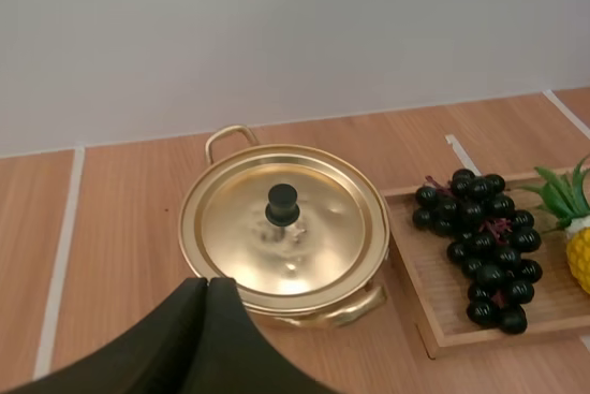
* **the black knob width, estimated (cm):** 2.4
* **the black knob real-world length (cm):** 3.3
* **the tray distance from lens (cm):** 36.9
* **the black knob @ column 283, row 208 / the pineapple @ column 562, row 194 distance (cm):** 25.6
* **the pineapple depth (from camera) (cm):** 36.7
